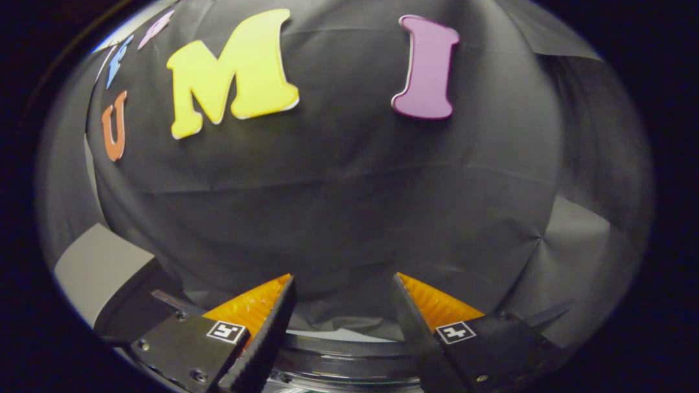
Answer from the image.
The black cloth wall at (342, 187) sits 48.0 cm from the camera.
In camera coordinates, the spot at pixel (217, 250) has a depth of 57.8 cm.
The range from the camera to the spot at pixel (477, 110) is 37.3 cm.
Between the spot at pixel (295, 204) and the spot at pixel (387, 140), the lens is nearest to the spot at pixel (387, 140).
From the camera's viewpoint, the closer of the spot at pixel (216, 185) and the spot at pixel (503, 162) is the spot at pixel (503, 162).
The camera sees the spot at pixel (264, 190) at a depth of 47.9 cm.
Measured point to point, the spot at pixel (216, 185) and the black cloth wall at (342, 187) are 33.6 cm apart.
